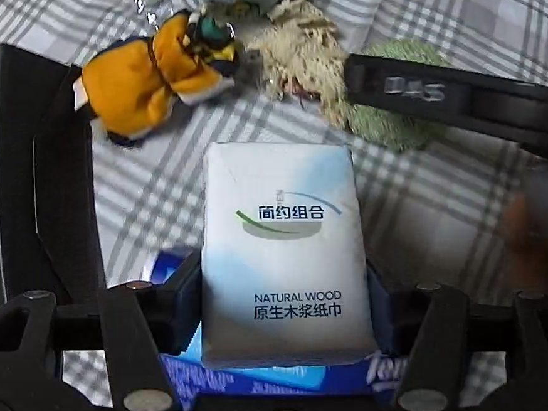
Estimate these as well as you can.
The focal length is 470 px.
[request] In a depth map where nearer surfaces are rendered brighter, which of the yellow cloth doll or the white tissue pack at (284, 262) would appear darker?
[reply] The yellow cloth doll
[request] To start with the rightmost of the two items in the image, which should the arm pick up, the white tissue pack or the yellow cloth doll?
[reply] The white tissue pack
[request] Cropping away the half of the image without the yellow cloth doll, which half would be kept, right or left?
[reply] Left
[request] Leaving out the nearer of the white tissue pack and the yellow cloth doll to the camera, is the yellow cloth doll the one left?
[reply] Yes
